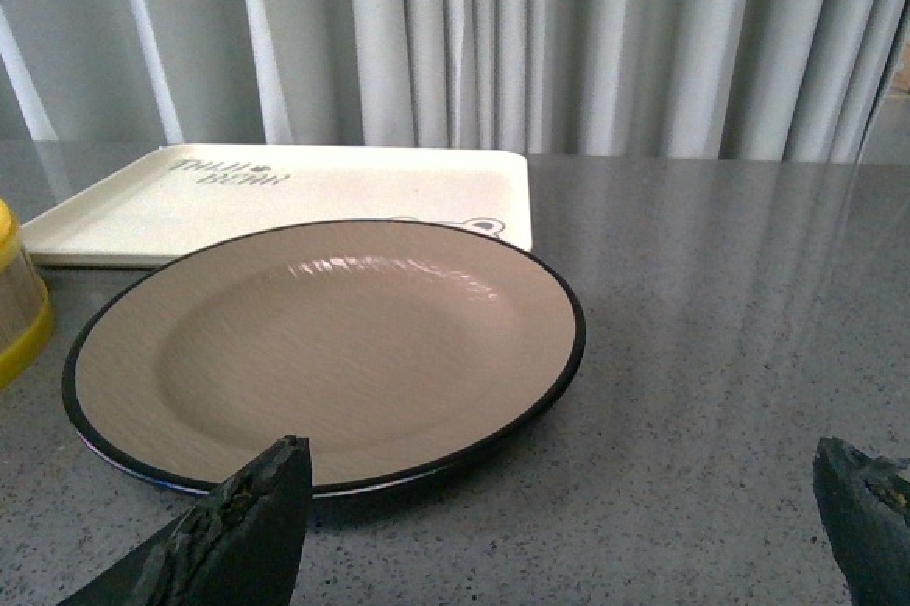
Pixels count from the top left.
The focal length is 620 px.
Sideways, where's the plate located at <393, 343> compared to the fingertips? Answer in cm. Tell me briefly. About 6.4 cm to the left.
Say the depth of the plate located at <393, 343>. Answer in cm. Tell me briefly. Its depth is about 32.3 cm.
Distance from the jaw tips to the yellow-rimmed wooden steamer basket located at <25, 309> along the approach axis? Answer in cm. Tell me briefly. Around 21.3 cm forward.
How far across, left or right, is the yellow-rimmed wooden steamer basket located at <25, 309> from the jaws? Answer in cm. Tell me briefly. Approximately 26.5 cm to the left.
